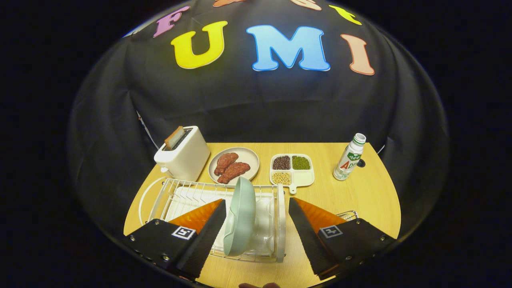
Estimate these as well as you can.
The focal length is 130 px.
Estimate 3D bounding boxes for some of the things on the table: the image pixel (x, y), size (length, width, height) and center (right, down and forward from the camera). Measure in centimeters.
1. white divided tray: [299, 178]; [15.0, 13.1, 1.7]; [12.5, 12.8, 41.9] cm

